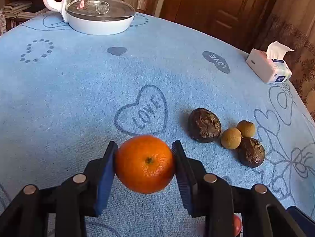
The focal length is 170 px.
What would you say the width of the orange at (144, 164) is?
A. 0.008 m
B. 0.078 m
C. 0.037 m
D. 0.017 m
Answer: C. 0.037 m
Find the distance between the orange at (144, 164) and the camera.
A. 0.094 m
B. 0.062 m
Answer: A. 0.094 m
